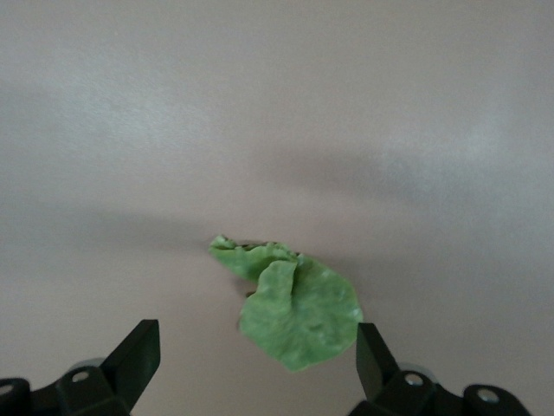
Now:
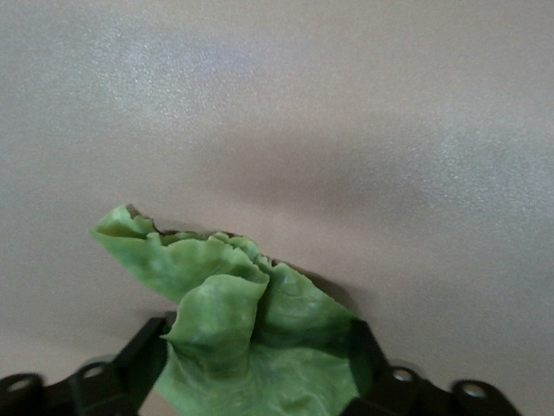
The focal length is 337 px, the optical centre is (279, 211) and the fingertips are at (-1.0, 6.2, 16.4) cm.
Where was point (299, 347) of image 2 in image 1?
[315, 296]
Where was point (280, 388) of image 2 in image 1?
[307, 319]
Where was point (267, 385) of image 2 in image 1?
[300, 318]
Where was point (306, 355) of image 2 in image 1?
[319, 300]
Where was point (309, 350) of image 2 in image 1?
[320, 297]
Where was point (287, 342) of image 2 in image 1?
[308, 294]
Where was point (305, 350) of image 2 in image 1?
[318, 297]
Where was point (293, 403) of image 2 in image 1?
[314, 327]
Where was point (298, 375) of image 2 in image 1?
[315, 312]
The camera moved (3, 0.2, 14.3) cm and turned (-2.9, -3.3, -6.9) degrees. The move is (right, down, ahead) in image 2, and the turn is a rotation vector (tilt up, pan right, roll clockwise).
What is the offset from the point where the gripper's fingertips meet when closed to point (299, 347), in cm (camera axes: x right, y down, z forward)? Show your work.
Same point in image 1: (315, 296)
Lens distortion: small
Without the rotation = (315, 296) rotated by (2.9, 3.3, 6.9) degrees = (325, 283)
Shift in y = 283 − 347 = -64 px
Pixels from centre = 283 − 211 = 72 px
Depth = (focal length × move down − pixels from centre × move ahead) / shift = (337 × 0.2 − 72 × 14.3) / (-64) = (67.4 − 1029.6) / (-64) = -962.2 / (-64) = 15.0 cm
Right of the camera = (x − centre x) × depth / focal length = (299 − 279) × 15.0 / 337 = 0.9 cm
Down from the camera = (y − centre y) × depth / focal length = (347 − 211) × 15.0 / 337 = 6.1 cm
From the fingertips = (right, down, depth) − fingertips = (0.9, 6.1, 15.0) − (-1.0, 6.2, 16.4) = (1.9, -0.1, -1.4) cm
Between the fingers? yes
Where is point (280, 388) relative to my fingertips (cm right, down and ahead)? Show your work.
Same point in image 1: (307, 319)
Lens distortion: small
Without the rotation = (307, 319) rotated by (2.9, 3.3, 6.9) degrees = (314, 305)
Shift in y = 305 − 388 = -83 px
Pixels from centre = 305 − 211 = 94 px
Depth = (focal length × move down − pixels from centre × move ahead) / shift = (337 × 0.2 − 94 × 14.3) / (-83) = (67.4 − 1344.2) / (-83) = -1276.8 / (-83) = 15.4 cm
Right of the camera = (x − centre x) × depth / focal length = (280 − 279) × 15.4 / 337 = 0.0 cm
Down from the camera = (y − centre y) × depth / focal length = (388 − 211) × 15.4 / 337 = 8.1 cm
From the fingertips = (right, down, depth) − fingertips = (0.0, 8.1, 15.4) − (-1.0, 6.2, 16.4) = (1.0, 1.9, -1.0) cm
Between the fingers? maybe
